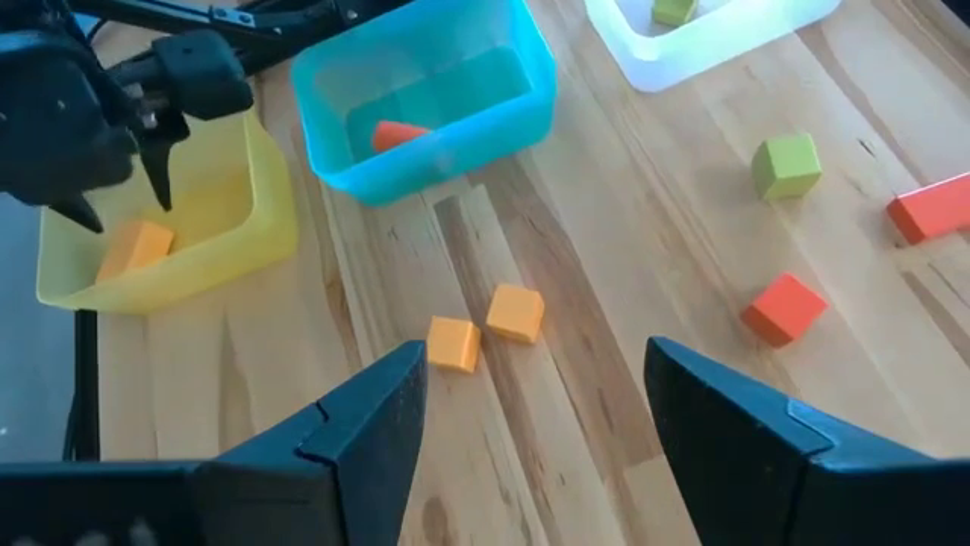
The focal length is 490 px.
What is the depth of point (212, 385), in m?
0.385
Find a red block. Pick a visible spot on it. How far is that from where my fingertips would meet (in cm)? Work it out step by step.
Where the fingertips would meet: at (541, 358), depth ≈ 10.9 cm
Red block: at (928, 211), depth ≈ 30.3 cm
Forward = object depth − fingertip depth = 30.3 − 10.9 = 19.4 cm
Right of the fingertips ≈ 26.0 cm
Down from the fingertips ≈ -5.7 cm
Straight-line distance = √(forward² + right² + down²) = √(19.4² + 26.0² + (-5.7)²) = 32.9 cm
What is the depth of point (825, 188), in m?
0.336
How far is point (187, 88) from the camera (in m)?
0.267
